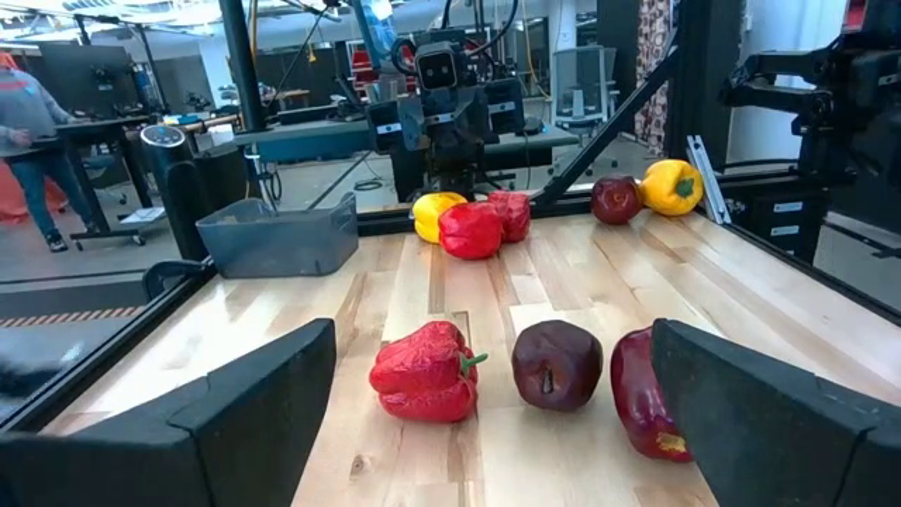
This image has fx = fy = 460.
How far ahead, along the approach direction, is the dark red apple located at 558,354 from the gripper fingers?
17.0 cm
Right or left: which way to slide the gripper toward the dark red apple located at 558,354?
right
